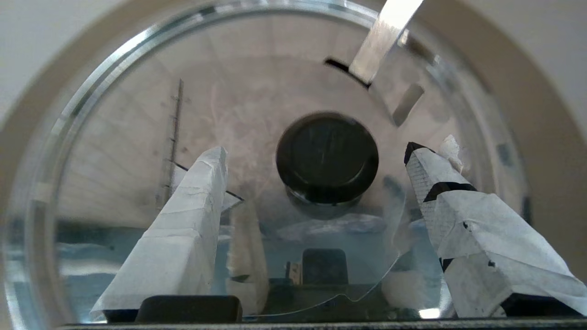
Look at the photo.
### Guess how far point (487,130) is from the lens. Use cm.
15.1 centimetres.

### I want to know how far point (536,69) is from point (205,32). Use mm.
189 millimetres.

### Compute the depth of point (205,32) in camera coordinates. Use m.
0.176 metres.

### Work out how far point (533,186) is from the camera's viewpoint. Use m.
0.143 metres.

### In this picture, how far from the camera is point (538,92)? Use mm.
158 millimetres.

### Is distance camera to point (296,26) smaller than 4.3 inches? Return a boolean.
False

